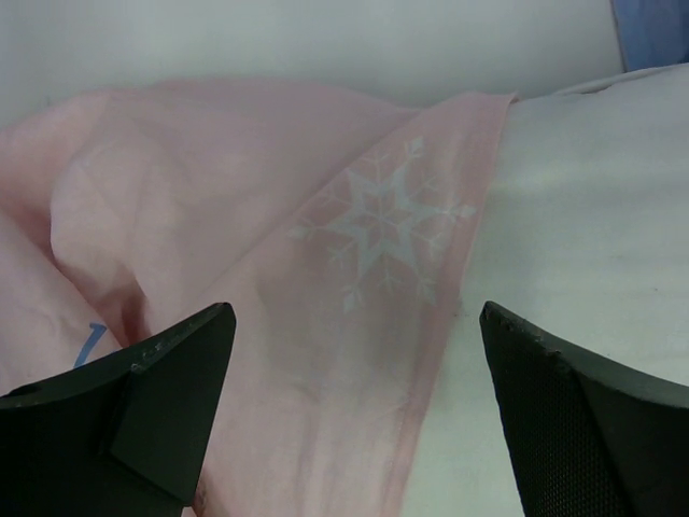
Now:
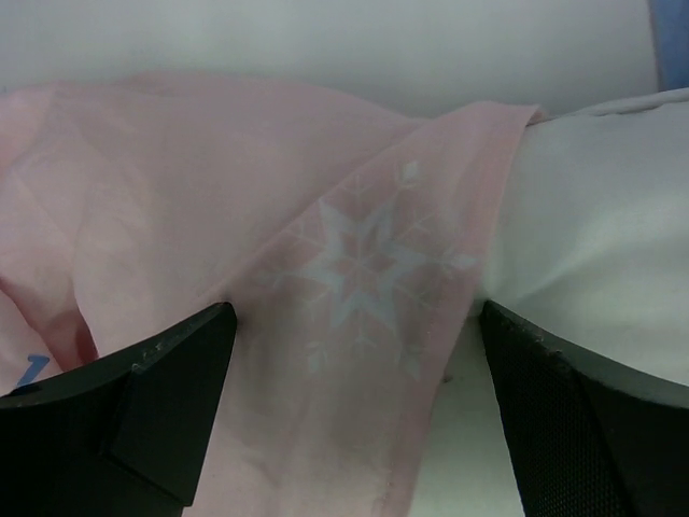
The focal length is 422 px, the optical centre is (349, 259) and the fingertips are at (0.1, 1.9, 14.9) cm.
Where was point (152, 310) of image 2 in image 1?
[204, 270]
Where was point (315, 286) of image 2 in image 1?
[343, 237]
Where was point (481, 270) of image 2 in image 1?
[481, 216]
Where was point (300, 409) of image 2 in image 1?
[334, 340]
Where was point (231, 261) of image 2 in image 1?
[270, 226]
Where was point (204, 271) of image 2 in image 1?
[248, 233]
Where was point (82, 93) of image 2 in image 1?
[130, 96]
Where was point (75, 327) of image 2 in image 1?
[121, 305]
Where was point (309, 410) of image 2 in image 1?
[341, 340]
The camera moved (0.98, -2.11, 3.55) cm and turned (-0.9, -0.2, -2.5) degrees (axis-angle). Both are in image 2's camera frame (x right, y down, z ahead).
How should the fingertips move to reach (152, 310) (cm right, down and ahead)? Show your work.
Same point in image 1: (204, 270)
Lens distortion: small
Corrected for the turn = (204, 270) rotated by (0.9, 0.2, 2.5) degrees = (205, 257)
Parallax in x = 205 - 152 = 53 px
Pixels from centre = 205 - 349 = -144 px
Depth = (focal length * move right - pixels from centre * move ahead) / parallax = (422 * 0.98 - (-144) * 3.55) / 53 = (413.56 - (-511.2)) / 53 = 924.76 / 53 = 17.4 cm
Right of the camera: about -8.3 cm
Down from the camera: about 2.2 cm
From the fingertips = (right, down, depth) - fingertips = (-8.3, 2.2, 17.4) - (0.1, 1.9, 14.9) = (-8.4, 0.3, 2.5) cm
Between the fingers? no
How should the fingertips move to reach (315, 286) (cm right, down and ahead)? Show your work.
Same point in image 1: (343, 237)
Lens distortion: small
Corrected for the turn = (343, 237) rotated by (0.9, 0.2, 2.5) degrees = (346, 230)
Parallax in y = 230 - 286 = -56 px
Pixels from centre = 230 - 259 = -29 px
Depth = (focal length * move down - pixels from centre * move ahead) / parallax = (422 * (-2.11) - (-29) * 3.55) / (-56) = (-890.42 - (-102.95)) / (-56) = -787.47 / (-56) = 14.1 cm
Right of the camera = (x - centre x) * depth / focal length = (315 - 349) * 14.1 / 422 = -1.1 cm
Down from the camera = (y - centre y) * depth / focal length = (286 - 259) * 14.1 / 422 = 0.9 cm
From the fingertips = (right, down, depth) - fingertips = (-1.1, 0.9, 14.1) - (0.1, 1.9, 14.9) = (-1.2, -1.0, -0.8) cm
Between the fingers? maybe
